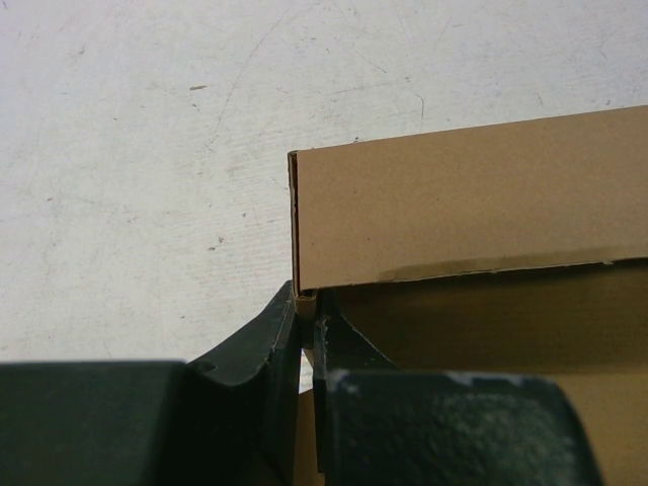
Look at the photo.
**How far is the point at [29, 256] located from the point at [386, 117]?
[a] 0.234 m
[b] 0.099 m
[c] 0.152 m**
[a] 0.234 m

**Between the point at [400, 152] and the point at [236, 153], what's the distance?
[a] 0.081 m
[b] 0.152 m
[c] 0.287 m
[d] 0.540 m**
[b] 0.152 m

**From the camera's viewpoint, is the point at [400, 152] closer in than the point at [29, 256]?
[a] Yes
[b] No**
[a] Yes

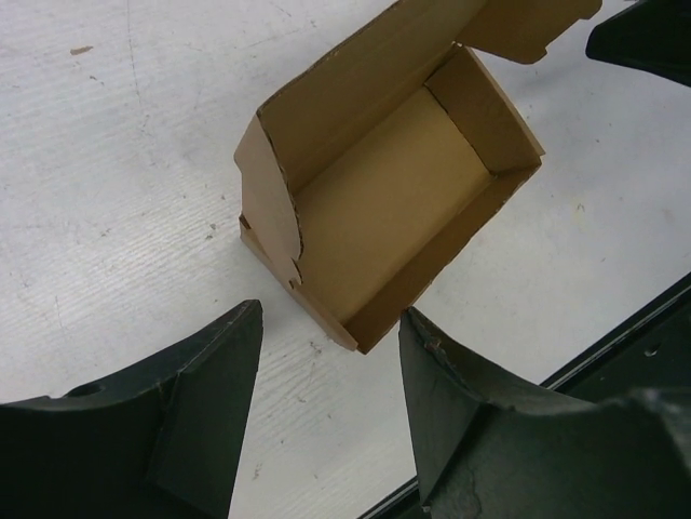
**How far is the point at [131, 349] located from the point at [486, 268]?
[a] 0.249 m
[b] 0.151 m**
[a] 0.249 m

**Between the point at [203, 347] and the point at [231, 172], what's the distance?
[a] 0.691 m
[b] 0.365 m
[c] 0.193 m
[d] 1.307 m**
[c] 0.193 m

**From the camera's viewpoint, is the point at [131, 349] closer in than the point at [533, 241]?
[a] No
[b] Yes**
[b] Yes

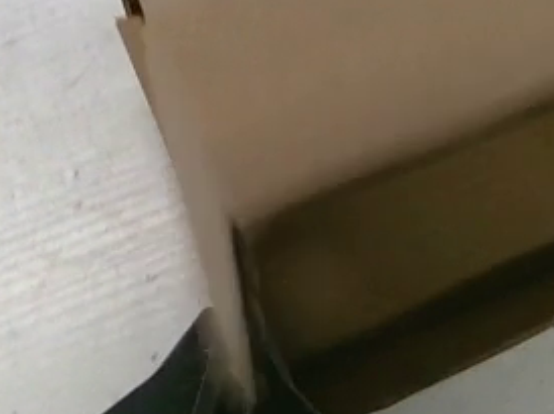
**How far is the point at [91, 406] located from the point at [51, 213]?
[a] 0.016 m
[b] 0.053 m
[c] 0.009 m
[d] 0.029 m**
[b] 0.053 m

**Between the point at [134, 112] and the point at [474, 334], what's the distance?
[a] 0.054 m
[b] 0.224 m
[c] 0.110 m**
[c] 0.110 m

